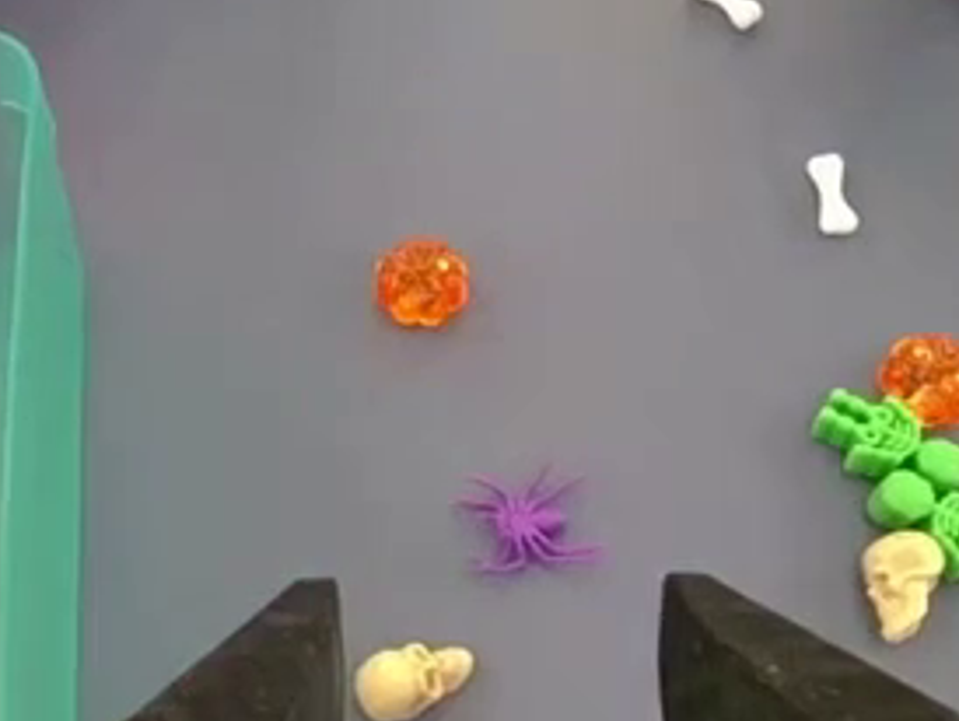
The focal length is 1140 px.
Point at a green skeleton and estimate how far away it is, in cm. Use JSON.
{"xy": [922, 484], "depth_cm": 25.3}
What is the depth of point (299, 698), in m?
0.08
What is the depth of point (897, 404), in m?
0.27
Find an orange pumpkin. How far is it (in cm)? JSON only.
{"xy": [421, 285], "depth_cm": 29.0}
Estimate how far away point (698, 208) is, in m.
0.31
